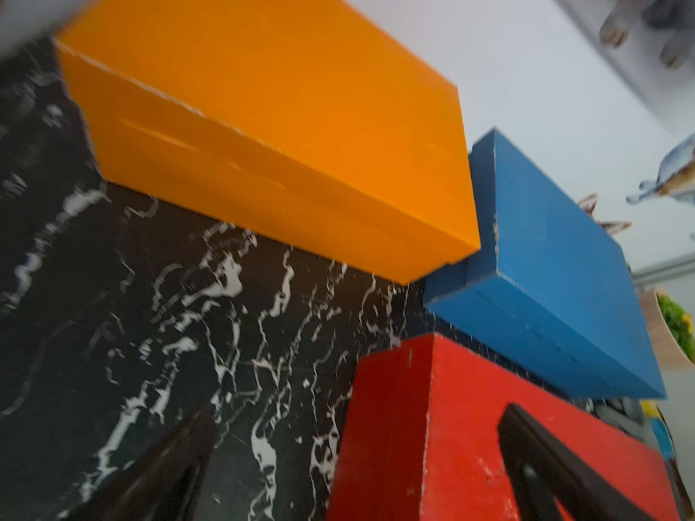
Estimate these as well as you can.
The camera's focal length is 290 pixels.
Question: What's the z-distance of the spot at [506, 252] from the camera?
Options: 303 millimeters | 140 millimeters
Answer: 303 millimeters

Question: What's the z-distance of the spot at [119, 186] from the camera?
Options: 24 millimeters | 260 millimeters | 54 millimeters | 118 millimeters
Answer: 260 millimeters

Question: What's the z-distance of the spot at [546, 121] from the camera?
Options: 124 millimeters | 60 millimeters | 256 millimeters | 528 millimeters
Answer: 528 millimeters

